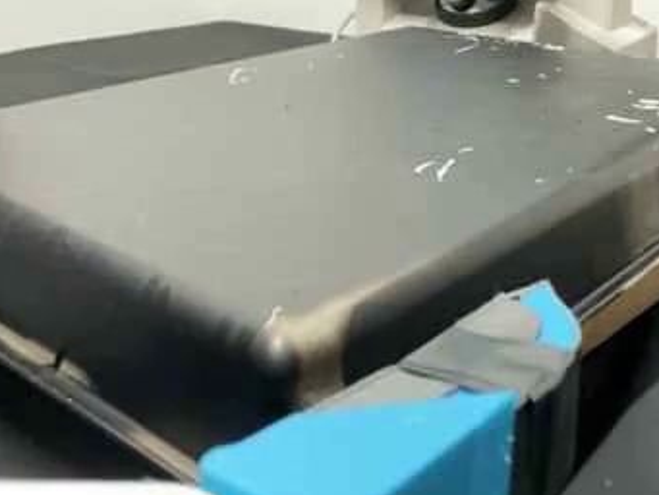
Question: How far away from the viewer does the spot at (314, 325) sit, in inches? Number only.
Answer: 8.5

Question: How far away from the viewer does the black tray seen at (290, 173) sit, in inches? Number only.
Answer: 12.5

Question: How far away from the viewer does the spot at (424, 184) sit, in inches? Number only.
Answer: 11.8

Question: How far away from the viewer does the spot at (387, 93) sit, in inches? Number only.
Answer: 16.4

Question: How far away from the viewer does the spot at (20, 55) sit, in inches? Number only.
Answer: 45.4

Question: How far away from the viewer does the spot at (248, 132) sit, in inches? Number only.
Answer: 14.4

